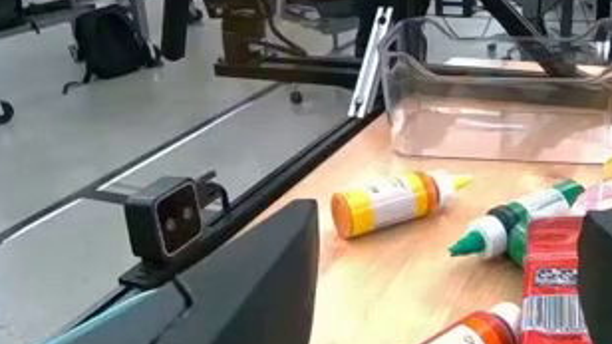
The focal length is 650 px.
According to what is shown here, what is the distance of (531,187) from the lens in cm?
53.9

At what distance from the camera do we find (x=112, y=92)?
396.2 centimetres

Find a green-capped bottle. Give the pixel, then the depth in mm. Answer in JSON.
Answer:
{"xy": [511, 225], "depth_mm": 432}

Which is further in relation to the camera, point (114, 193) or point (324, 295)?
point (114, 193)

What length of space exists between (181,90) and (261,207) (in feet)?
11.304

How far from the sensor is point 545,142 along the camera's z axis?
0.581 meters

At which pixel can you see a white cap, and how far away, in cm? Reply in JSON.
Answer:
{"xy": [507, 315], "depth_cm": 34.0}

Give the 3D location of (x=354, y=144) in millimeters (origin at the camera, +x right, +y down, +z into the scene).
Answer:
(52, -29, 669)

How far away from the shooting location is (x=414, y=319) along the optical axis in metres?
0.395

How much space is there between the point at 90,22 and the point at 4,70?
3.226ft

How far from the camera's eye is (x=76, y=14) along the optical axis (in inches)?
158.94

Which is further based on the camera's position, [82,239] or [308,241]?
[82,239]

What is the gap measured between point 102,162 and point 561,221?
2.808m

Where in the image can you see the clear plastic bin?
(515, 90)

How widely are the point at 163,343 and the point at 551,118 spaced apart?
22.13 inches

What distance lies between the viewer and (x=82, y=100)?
3.882 metres

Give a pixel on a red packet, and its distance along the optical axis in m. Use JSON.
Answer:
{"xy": [559, 301], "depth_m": 0.321}

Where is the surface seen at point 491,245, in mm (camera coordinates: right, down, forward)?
(127, 50, 431)

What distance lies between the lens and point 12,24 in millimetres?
3771

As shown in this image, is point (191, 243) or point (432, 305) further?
point (191, 243)

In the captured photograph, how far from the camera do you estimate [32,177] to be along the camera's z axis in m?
2.905
